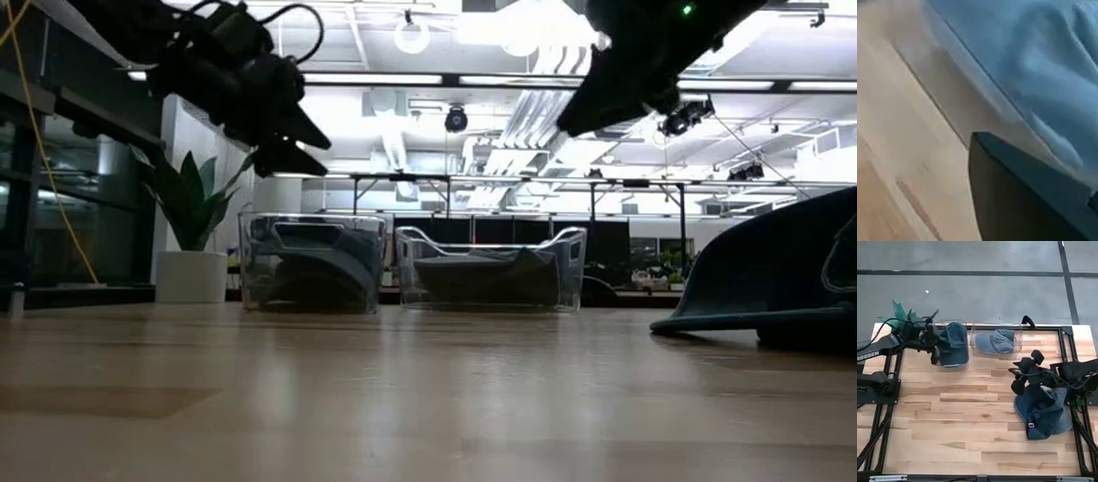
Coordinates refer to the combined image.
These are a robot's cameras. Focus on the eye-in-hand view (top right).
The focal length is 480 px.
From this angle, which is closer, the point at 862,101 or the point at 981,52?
the point at 981,52

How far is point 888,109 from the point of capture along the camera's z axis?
34.1cm

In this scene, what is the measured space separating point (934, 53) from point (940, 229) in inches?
5.61

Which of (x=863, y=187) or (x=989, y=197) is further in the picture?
(x=863, y=187)

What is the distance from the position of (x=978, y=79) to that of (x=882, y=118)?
0.08 metres

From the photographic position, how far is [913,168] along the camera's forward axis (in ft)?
1.06

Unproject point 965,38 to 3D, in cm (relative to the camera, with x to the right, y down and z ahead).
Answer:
(-0.8, -5.1, 29.8)

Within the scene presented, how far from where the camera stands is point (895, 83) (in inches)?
13.95

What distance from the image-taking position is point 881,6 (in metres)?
0.39

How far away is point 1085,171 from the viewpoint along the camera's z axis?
0.27m

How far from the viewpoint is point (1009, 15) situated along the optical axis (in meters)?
0.32

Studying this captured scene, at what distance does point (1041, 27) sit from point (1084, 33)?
2.6 centimetres

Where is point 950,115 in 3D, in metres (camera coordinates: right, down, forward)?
(-0.021, -0.004, 0.353)

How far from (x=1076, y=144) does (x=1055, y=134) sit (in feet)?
0.04

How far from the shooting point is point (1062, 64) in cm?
30.4

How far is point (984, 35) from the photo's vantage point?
0.30m

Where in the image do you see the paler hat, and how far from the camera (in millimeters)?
(1081, 83), 295 millimeters
